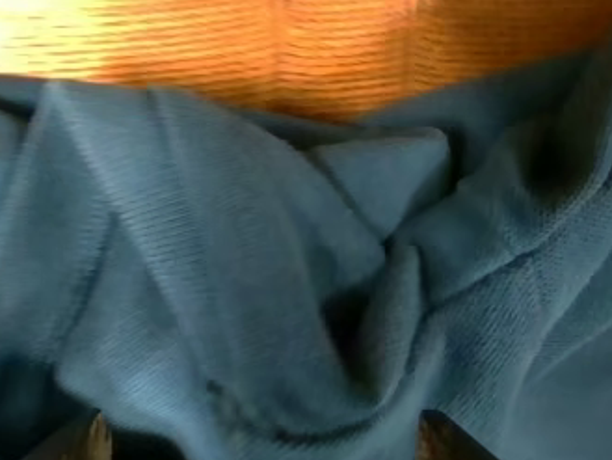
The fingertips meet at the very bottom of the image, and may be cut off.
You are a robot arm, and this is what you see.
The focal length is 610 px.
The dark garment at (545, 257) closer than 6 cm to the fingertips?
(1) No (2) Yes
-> (1) No
